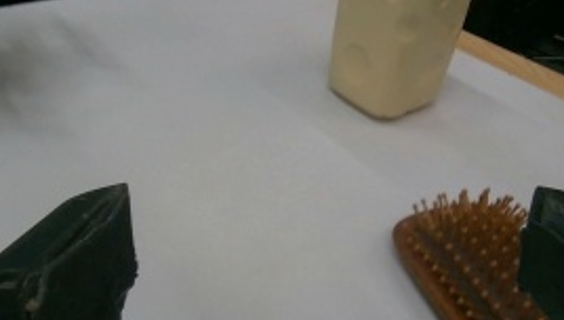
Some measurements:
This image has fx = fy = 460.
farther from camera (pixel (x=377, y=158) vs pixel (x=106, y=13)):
pixel (x=106, y=13)
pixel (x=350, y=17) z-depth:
0.36 m
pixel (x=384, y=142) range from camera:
0.37 m
